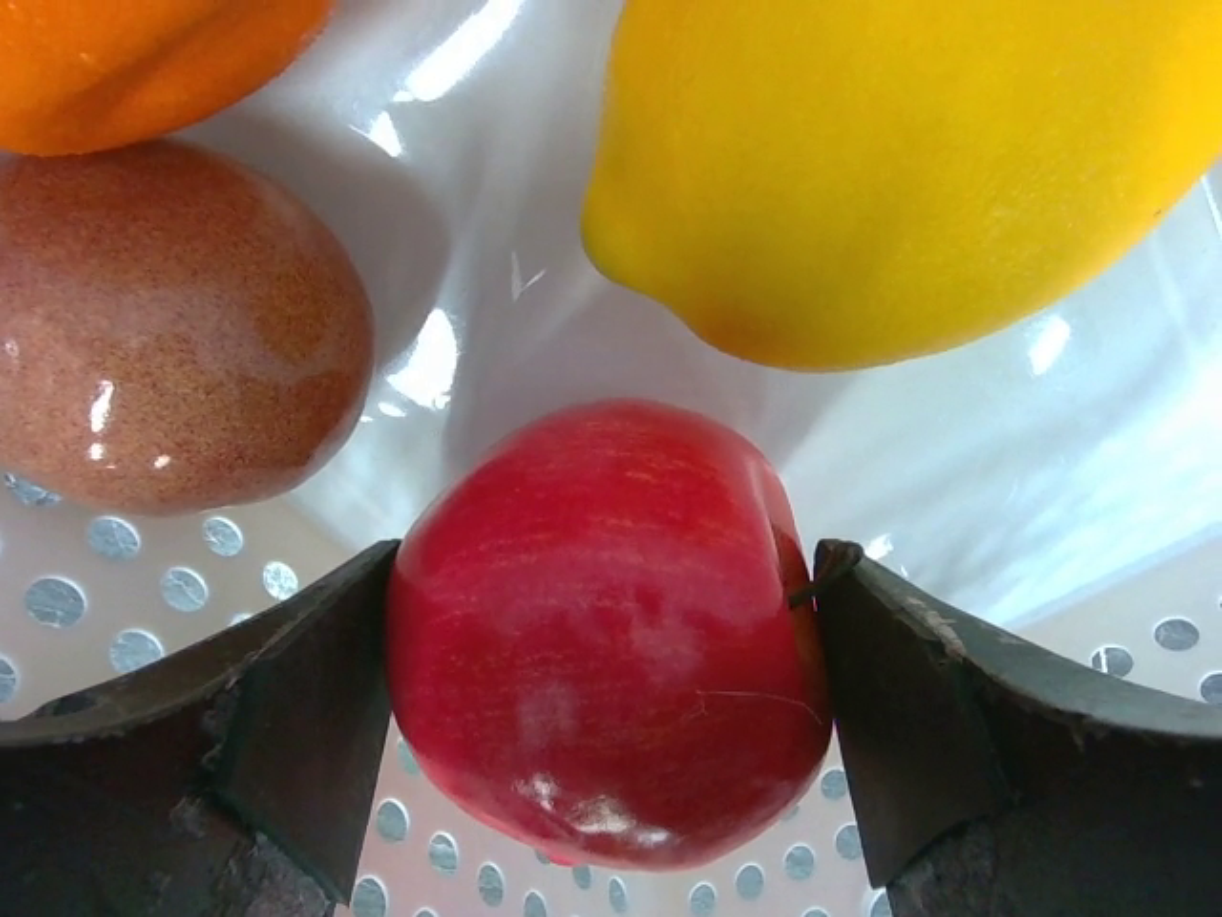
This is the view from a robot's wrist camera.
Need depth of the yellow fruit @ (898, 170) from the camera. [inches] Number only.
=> 3.4
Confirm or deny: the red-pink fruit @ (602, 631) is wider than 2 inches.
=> yes
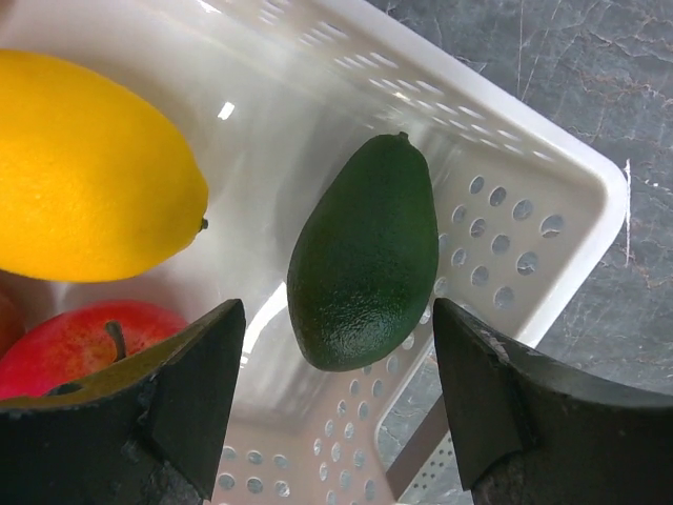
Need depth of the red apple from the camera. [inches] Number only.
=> 5.6
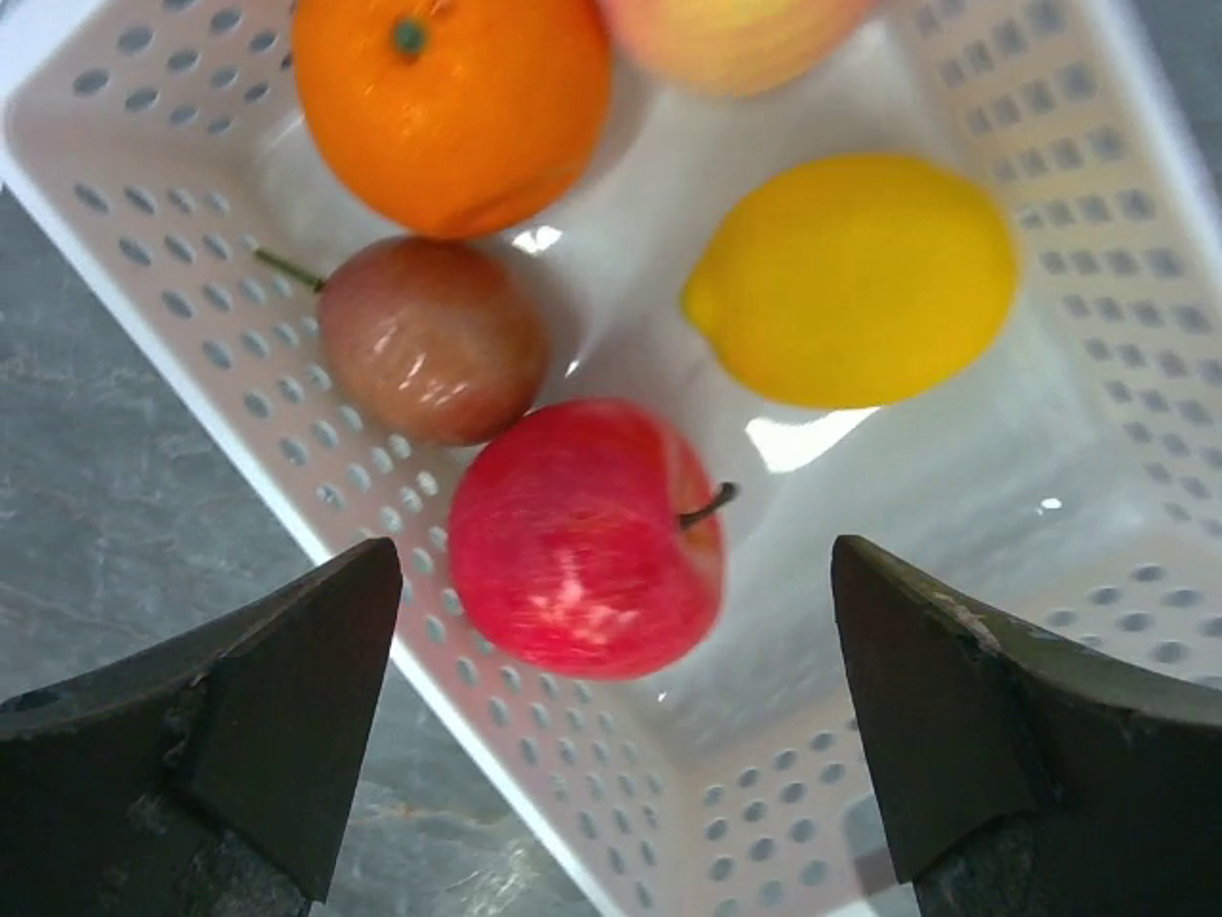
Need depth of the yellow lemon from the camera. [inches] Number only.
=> 7.4
